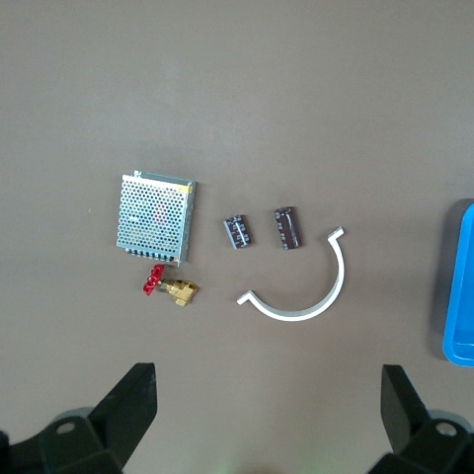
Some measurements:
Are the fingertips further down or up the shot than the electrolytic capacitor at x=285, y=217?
down
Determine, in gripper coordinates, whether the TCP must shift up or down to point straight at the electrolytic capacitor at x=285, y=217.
up
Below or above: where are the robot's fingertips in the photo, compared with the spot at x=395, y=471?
above
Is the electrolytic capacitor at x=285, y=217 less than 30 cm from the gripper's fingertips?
no
